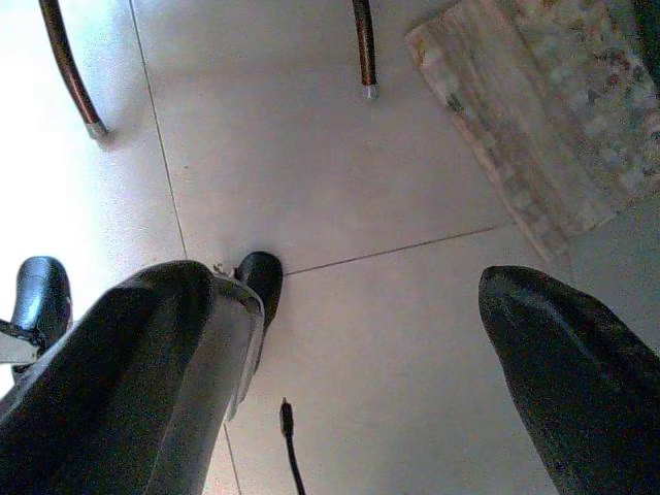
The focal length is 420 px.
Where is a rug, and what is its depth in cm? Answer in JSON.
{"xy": [557, 113], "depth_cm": 65.5}
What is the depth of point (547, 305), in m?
0.074
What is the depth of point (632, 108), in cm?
66.1
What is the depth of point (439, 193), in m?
0.638
